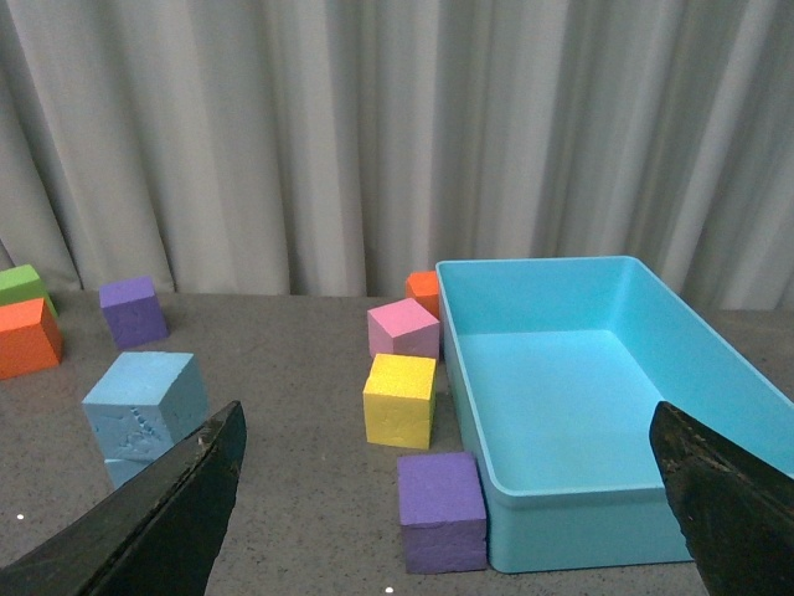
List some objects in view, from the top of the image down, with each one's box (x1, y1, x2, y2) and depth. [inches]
1. gray curtain: [0, 0, 794, 308]; 24.6 in
2. light blue plastic bin: [437, 257, 794, 572]; 22.0 in
3. green cube: [0, 264, 57, 317]; 24.4 in
4. orange cube: [406, 271, 440, 319]; 23.9 in
5. purple cube: [99, 276, 169, 349]; 23.0 in
6. orange cube: [0, 298, 62, 379]; 21.5 in
7. pink cube: [367, 298, 440, 359]; 20.5 in
8. light blue cube: [83, 351, 208, 462]; 14.0 in
9. yellow cube: [364, 354, 435, 449]; 16.8 in
10. purple cube: [398, 452, 488, 574]; 13.0 in

